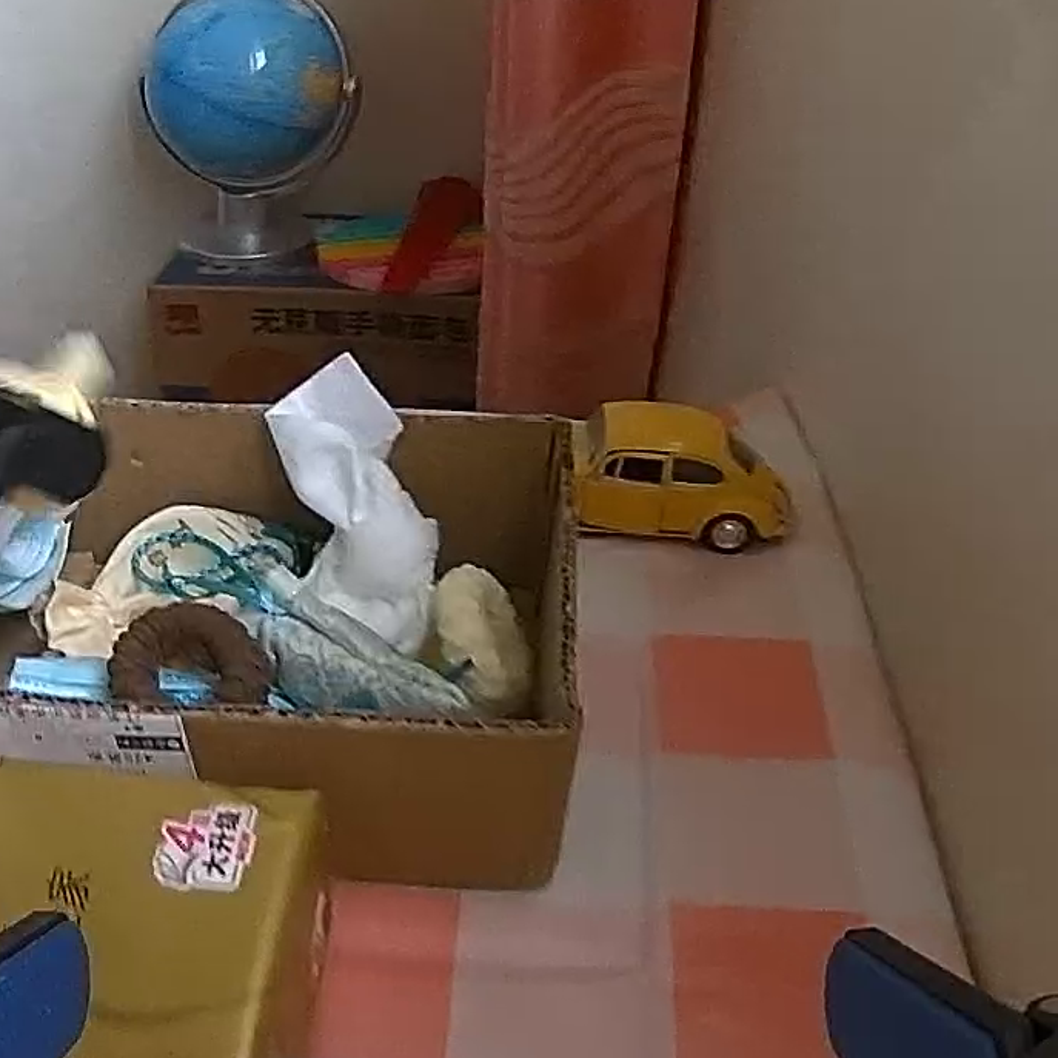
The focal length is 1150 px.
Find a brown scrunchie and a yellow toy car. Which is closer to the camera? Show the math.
Brown scrunchie: at (188, 633), depth ≈ 29.2 cm
Yellow toy car: at (658, 467), depth ≈ 40.6 cm
Comparison: 29.2 < 40.6
Closer: brown scrunchie
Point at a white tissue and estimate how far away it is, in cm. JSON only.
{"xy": [333, 431], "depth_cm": 33.0}
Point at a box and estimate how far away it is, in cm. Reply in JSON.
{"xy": [427, 801], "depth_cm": 27.4}
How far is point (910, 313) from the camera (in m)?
0.37
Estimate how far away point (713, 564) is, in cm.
41.4
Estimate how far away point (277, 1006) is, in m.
0.21
